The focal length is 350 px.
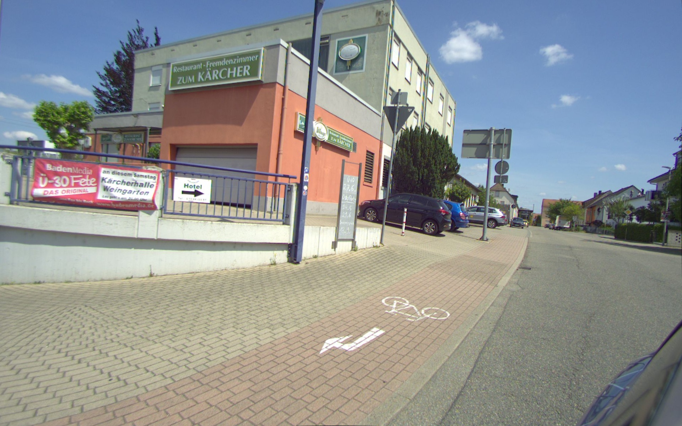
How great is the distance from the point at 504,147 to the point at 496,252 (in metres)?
5.77

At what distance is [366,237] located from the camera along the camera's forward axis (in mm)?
8510

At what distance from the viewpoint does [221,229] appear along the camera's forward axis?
6.31 m

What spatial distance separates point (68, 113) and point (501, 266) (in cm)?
2702

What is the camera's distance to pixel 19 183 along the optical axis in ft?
19.9

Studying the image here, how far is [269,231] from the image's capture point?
6.75 metres

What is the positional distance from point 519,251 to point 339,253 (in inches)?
304

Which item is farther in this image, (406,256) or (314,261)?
(406,256)

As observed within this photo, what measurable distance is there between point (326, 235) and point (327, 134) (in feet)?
23.0

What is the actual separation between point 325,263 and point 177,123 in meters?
9.52

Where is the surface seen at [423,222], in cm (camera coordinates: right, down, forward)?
(352, 54, 1422)

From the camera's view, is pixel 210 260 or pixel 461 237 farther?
pixel 461 237

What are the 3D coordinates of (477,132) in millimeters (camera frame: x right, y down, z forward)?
(6298, -3264, 15734)

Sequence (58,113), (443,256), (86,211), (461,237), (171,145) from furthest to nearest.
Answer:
(58,113) > (461,237) > (171,145) > (443,256) > (86,211)

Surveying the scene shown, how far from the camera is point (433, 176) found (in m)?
18.8

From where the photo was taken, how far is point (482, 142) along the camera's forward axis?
1566 cm

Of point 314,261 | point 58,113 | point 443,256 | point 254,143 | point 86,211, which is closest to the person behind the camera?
point 86,211

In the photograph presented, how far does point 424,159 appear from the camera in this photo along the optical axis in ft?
62.5

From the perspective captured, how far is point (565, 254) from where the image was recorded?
12464mm

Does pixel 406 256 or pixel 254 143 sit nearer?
pixel 406 256

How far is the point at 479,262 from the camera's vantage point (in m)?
8.98

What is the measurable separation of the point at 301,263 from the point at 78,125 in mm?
24485

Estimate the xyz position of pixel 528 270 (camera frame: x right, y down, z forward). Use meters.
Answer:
(4.91, 1.51, 9.03)
